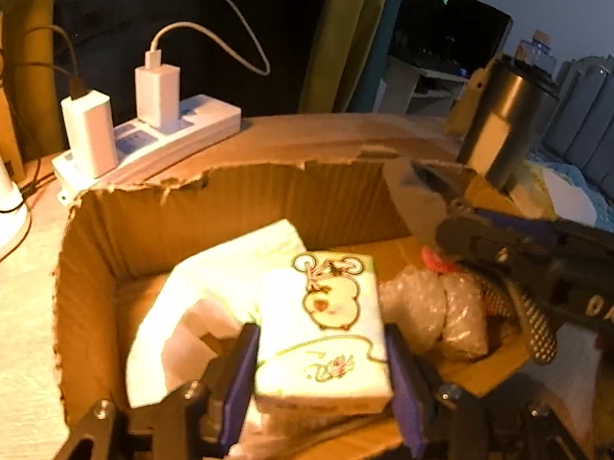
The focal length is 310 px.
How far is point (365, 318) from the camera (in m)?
0.110
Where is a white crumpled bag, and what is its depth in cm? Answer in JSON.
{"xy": [219, 277], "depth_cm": 14.2}
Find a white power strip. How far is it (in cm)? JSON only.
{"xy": [154, 146], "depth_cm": 22.2}
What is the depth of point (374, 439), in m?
0.084
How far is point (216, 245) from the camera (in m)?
0.167
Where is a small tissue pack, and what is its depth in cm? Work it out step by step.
Position in the image: (325, 333)
Edges: (261, 330), (384, 334)
Apparent size = √((384 − 261)² + (334 − 330)²) = 123 px
Real size ≈ 4.4 cm
Depth = focal length × real size ÷ apparent size = 310 × 4.4 ÷ 123 = 11.1 cm
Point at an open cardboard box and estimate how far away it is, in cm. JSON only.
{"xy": [128, 242], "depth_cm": 14.1}
